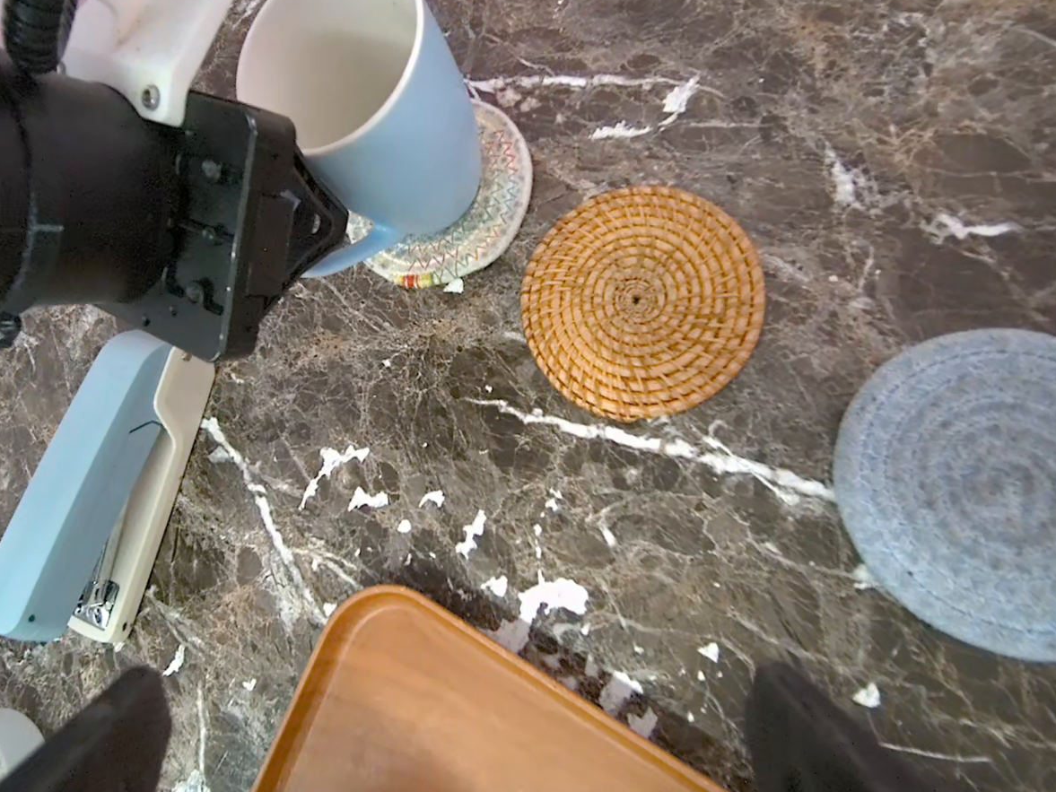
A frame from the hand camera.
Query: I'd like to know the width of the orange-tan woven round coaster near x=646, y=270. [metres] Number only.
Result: 0.105
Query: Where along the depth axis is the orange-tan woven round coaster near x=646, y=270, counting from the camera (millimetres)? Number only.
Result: 279
